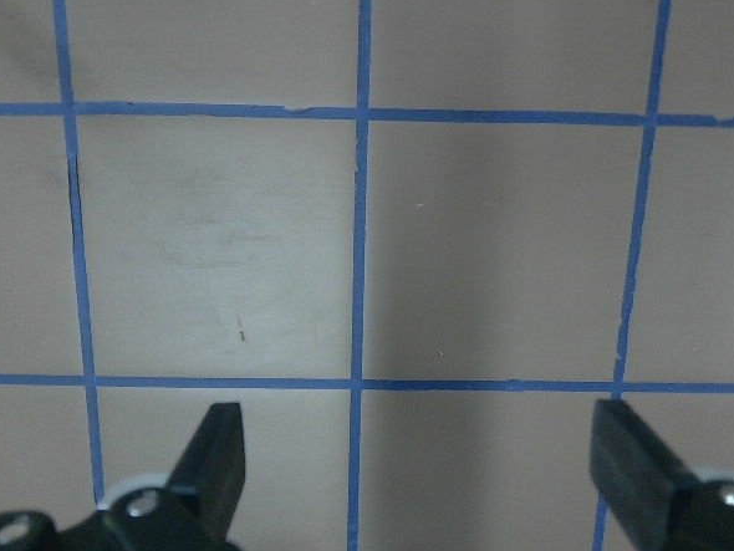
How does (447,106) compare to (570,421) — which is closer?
(447,106)

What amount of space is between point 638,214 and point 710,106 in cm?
10.4

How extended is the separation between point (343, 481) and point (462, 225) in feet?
0.87

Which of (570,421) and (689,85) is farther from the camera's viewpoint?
(570,421)

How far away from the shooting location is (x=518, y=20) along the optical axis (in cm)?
46.1

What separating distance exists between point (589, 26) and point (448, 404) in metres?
0.34

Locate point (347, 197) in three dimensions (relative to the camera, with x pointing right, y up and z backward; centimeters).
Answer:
(-1.6, 6.6, -49.1)

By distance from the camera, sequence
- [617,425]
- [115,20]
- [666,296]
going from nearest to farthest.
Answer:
[617,425], [115,20], [666,296]

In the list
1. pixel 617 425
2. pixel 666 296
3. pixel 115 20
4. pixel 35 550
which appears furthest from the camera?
pixel 666 296

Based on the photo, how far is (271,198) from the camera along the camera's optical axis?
49.1cm

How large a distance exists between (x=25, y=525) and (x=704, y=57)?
544mm

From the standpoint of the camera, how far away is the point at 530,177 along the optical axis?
0.49 meters

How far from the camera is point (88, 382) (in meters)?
0.53

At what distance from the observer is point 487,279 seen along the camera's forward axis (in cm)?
50.7

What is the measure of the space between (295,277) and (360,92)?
0.17 meters

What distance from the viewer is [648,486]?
113mm

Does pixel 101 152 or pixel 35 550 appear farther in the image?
pixel 101 152

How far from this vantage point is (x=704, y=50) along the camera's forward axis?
0.47 meters

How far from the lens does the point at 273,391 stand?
1.736 feet

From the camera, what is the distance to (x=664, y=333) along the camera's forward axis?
0.52 meters

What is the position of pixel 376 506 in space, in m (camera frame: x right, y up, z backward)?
(0.009, -0.221, -0.556)

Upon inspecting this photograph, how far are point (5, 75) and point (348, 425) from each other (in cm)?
41.2

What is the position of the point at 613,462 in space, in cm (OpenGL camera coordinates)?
(5.6, -4.2, -13.0)
